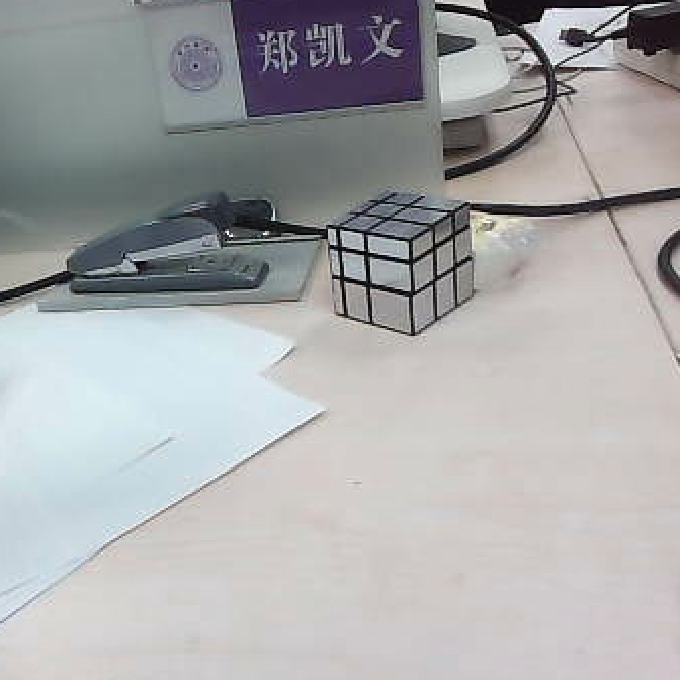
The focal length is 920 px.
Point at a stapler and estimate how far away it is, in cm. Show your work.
Position in the image: (166, 253)
Opposite edges: (168, 210), (170, 291)
Size in pixels = sqrt((170 - 168)**2 + (291 - 210)**2) = 81 px
Real size ~ 5.3 cm
Distance from the camera = focal length * real size / size in pixels = 920 * 5.3 / 81 = 60.2 cm
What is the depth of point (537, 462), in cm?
38.9
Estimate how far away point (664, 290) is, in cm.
49.9
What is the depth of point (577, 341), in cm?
46.7
